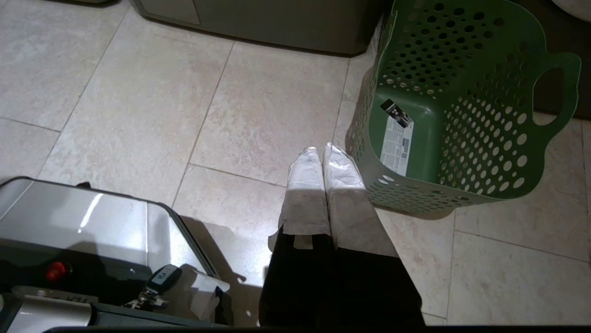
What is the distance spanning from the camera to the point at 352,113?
0.81 metres

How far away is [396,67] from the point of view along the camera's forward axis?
0.74 meters

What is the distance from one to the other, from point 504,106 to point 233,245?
627 millimetres

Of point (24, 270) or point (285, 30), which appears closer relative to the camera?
point (24, 270)

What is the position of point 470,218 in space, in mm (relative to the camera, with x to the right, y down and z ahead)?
(432, 130, 730)

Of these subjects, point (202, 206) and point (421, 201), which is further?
point (202, 206)

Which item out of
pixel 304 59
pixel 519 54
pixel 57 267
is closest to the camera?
pixel 57 267

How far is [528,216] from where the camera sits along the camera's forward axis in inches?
29.06

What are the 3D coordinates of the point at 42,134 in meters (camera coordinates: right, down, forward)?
(-0.638, -0.078, 0.748)

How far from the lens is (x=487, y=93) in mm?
626

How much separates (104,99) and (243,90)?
0.37 metres

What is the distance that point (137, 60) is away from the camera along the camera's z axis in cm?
82.9

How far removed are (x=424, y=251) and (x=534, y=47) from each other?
1.525 ft

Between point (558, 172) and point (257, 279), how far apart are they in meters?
0.82

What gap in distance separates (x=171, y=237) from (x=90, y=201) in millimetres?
137

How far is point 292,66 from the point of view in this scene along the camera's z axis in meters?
0.85

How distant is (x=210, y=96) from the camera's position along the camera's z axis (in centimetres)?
80.3

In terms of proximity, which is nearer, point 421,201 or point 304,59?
point 421,201

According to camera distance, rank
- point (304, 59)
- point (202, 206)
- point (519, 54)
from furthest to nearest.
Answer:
point (304, 59), point (202, 206), point (519, 54)

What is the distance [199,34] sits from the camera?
34.06 inches

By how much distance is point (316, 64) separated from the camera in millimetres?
852

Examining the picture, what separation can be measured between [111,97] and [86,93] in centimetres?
6.9

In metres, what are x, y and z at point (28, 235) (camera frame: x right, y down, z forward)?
(-0.388, 0.101, 0.430)
